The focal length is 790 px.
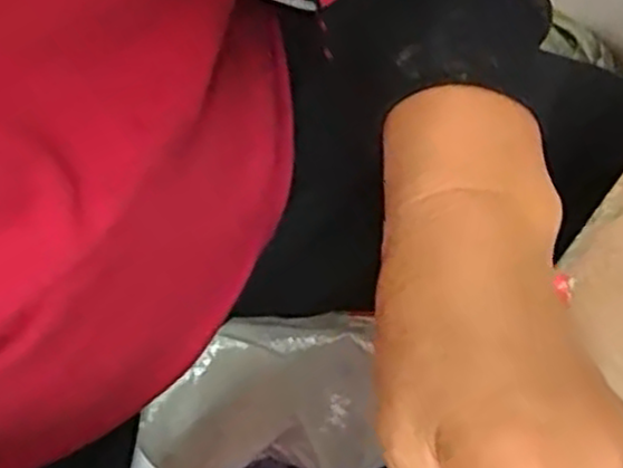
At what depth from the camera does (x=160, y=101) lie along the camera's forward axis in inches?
11.45

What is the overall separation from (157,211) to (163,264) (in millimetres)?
22

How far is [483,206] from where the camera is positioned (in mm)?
218

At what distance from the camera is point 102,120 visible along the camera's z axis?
0.915 ft

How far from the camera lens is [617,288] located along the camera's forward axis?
0.861ft

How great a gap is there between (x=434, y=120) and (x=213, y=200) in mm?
128

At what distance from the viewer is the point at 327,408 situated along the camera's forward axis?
503mm

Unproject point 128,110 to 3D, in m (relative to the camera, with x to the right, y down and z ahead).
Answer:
(-0.061, -0.041, 0.285)

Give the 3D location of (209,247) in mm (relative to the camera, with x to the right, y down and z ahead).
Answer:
(-41, 6, 336)

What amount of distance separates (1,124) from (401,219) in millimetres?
127

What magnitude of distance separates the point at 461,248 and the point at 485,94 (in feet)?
0.163

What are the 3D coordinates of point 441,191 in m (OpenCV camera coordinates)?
(0.037, -0.012, 0.219)

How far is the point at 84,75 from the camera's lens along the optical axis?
0.883 feet

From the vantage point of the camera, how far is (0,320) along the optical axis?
28.6cm

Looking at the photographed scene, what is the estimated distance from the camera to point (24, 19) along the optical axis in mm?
249

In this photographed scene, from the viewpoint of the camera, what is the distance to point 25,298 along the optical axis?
11.28 inches
